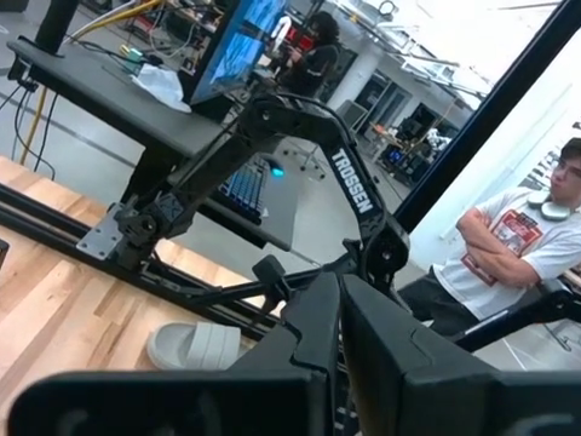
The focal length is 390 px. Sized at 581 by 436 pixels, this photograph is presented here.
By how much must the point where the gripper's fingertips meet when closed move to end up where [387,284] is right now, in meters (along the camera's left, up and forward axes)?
(-0.121, -0.071, 0.426)

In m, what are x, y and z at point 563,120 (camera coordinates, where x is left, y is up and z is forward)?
(-2.541, 0.908, 3.535)

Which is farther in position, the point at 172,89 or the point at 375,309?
the point at 172,89

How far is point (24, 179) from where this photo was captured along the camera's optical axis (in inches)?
29.49

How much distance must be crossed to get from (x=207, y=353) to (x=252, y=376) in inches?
23.83

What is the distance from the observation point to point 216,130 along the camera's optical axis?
1180mm

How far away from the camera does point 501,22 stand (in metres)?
4.309

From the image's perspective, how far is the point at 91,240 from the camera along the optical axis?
0.687 m

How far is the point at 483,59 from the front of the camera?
450.4 cm

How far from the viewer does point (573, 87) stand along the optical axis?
11.306 ft

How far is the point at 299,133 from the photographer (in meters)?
0.537

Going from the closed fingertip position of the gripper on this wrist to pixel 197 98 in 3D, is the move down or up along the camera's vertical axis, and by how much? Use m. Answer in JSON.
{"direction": "up", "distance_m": 0.297}

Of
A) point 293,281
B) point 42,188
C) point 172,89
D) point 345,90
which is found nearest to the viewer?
point 293,281

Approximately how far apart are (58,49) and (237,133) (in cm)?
64.4

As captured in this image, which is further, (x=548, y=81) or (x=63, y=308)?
(x=548, y=81)

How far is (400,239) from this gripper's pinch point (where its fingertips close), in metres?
0.432

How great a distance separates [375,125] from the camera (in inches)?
197.91

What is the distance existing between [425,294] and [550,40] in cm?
130.1

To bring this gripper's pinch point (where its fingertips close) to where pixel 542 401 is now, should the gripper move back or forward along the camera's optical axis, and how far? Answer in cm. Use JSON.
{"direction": "back", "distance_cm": 7.5}

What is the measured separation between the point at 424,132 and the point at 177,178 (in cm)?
483.9

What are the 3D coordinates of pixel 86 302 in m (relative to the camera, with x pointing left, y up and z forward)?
(0.313, -0.129, 0.608)

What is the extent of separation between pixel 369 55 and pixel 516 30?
1637 mm

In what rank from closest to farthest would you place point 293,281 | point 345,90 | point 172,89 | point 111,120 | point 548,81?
1. point 293,281
2. point 111,120
3. point 172,89
4. point 548,81
5. point 345,90

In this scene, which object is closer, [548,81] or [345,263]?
[345,263]

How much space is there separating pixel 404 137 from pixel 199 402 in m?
5.278

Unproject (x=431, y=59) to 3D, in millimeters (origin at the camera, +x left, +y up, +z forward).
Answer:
(-1729, 1934, 4735)

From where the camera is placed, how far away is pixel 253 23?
103.3 cm
